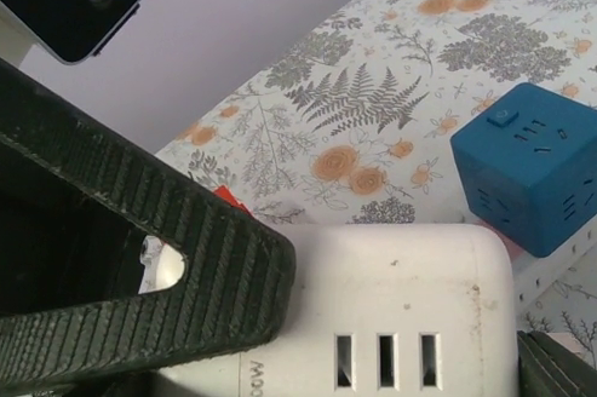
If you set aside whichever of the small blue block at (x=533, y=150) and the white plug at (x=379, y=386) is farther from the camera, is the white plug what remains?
yes

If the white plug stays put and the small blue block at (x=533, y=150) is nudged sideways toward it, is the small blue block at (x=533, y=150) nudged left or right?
left

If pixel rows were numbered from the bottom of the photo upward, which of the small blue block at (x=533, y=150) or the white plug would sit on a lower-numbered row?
the white plug

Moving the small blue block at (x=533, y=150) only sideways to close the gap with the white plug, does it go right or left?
left

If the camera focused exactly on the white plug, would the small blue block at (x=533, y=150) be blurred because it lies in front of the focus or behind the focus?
behind the focus

